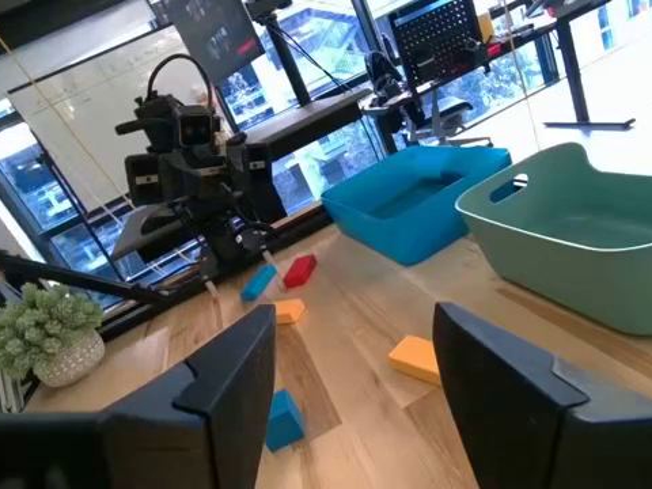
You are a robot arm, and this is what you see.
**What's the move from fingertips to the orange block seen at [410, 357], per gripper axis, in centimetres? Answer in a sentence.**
The hand-frame displacement from the fingertips to the orange block seen at [410, 357] is 6.6 cm to the right, 15.4 cm down and 20.6 cm forward.

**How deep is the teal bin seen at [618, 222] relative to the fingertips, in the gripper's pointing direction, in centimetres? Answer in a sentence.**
The forward distance from the fingertips along the tool axis to the teal bin seen at [618, 222] is 29.9 cm.

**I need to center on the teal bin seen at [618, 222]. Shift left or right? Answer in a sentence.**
To line up with the teal bin seen at [618, 222], the gripper must shift right.

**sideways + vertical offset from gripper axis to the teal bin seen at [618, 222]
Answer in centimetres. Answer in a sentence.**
The sideways and vertical offset from the gripper's axis to the teal bin seen at [618, 222] is 27.5 cm to the right and 6.8 cm down.

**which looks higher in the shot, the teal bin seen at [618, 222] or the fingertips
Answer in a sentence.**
The teal bin seen at [618, 222] is higher in the shot.

